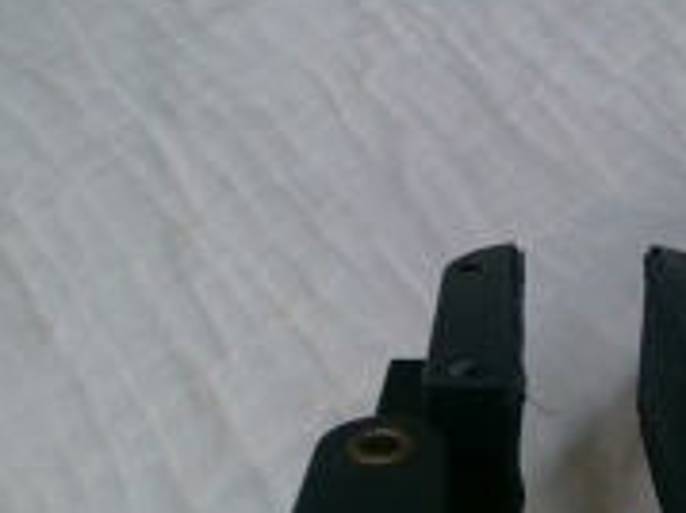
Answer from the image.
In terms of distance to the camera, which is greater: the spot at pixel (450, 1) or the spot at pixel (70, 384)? The spot at pixel (450, 1).
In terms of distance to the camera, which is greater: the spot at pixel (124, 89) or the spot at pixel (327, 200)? The spot at pixel (124, 89).
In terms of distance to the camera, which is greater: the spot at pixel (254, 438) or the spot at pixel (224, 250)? The spot at pixel (224, 250).
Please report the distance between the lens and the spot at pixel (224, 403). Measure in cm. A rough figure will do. Around 16 cm.
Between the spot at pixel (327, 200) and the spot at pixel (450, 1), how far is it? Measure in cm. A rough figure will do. Around 6 cm.
